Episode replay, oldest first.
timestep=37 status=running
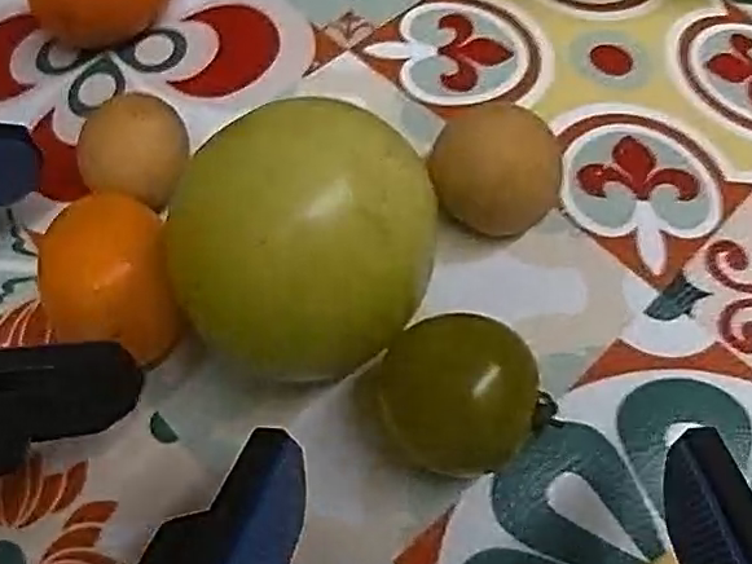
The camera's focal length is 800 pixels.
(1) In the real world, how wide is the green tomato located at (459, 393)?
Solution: 3.1 centimeters
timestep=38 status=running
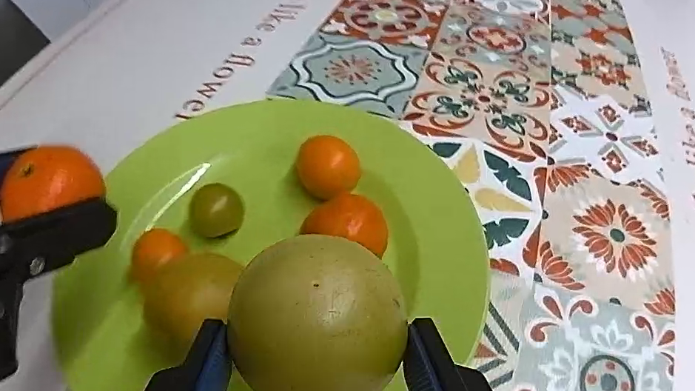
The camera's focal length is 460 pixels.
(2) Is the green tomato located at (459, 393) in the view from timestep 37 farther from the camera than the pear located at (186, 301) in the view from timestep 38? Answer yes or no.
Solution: No
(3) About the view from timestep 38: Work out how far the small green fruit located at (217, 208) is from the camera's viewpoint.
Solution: 22.5 centimeters
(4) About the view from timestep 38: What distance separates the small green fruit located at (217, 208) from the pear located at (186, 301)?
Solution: 6.7 centimeters
